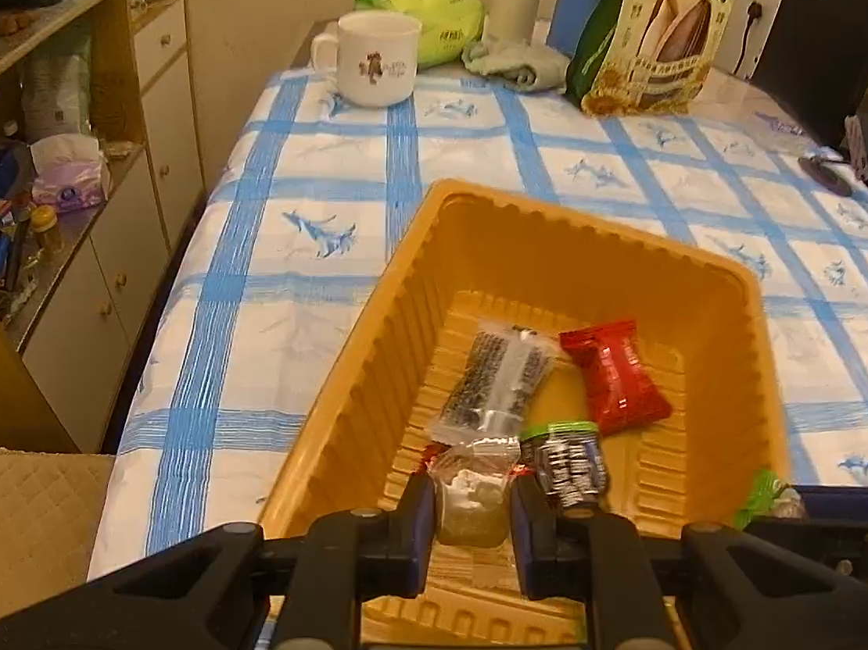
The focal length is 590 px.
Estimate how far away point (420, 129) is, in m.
0.525
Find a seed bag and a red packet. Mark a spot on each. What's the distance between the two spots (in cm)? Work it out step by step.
Seed bag: at (670, 14), depth ≈ 53.3 cm
Red packet: at (615, 376), depth ≈ 31.4 cm
Offset across the image ≈ 39.8 cm
Depth offset = 53.3 - 31.4 = 21.9 cm
Distance = sqrt(offset across the image^2 + depth offset^2) = sqrt(39.8^2 + 21.9^2) = 45.4 cm
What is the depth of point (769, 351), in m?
0.295
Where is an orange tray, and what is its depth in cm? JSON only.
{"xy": [365, 359], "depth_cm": 25.0}
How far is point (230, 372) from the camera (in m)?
0.308
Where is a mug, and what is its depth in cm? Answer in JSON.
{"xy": [378, 58], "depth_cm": 49.7}
